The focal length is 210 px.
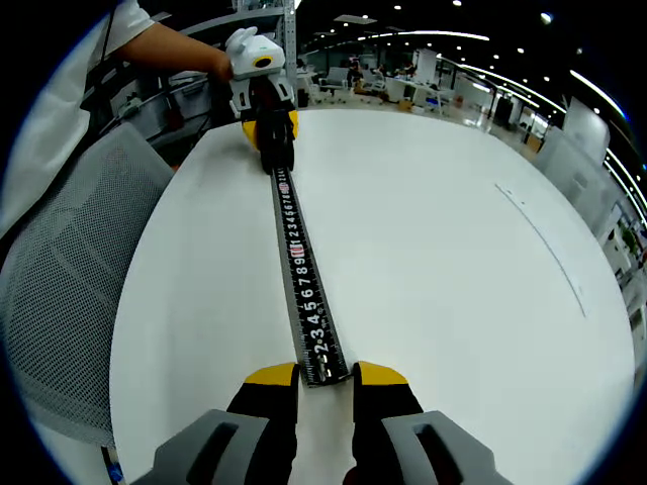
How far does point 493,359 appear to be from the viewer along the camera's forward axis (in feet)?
0.38

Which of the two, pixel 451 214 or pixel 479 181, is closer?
pixel 451 214

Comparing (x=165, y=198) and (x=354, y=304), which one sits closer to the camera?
(x=354, y=304)

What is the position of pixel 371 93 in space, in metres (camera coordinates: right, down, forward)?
(1.029, -3.745, 3.812)

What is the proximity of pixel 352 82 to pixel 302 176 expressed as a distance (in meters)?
5.33

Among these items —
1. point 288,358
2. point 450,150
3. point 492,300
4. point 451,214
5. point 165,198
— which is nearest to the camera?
point 288,358

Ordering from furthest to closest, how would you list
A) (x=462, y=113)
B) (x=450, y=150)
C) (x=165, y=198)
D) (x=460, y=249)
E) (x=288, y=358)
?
(x=462, y=113)
(x=450, y=150)
(x=165, y=198)
(x=460, y=249)
(x=288, y=358)

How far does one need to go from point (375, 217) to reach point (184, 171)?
1.139 ft

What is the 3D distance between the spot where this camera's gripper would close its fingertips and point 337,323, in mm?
22

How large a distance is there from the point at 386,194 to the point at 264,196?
14.3cm

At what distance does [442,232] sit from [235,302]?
0.20 m

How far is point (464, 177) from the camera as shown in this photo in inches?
10.92

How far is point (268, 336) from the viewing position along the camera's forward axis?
0.13 meters

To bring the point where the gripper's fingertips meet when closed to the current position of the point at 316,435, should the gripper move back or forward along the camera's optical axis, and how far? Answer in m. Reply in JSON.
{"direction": "back", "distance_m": 0.031}

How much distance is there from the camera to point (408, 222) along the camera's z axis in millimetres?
203

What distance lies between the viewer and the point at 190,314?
140 millimetres

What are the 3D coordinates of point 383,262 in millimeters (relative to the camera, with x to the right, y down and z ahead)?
(47, 5, 172)

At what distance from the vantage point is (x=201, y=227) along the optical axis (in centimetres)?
20.0

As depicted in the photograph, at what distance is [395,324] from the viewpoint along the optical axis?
0.460ft

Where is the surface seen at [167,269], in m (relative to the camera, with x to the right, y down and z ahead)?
(-0.153, 0.013, 0.164)

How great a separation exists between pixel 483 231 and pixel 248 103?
37.9 cm

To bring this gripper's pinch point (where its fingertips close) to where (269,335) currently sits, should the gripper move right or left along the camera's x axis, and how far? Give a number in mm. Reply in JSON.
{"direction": "left", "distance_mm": 43}

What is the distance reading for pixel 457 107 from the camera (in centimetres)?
350.6

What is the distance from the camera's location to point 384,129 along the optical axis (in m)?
0.41

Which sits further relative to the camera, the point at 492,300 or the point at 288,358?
the point at 492,300

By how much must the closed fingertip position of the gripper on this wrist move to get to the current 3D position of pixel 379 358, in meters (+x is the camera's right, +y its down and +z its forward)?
(0.031, 0.005, 0.001)

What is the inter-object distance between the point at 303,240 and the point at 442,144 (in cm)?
40.0
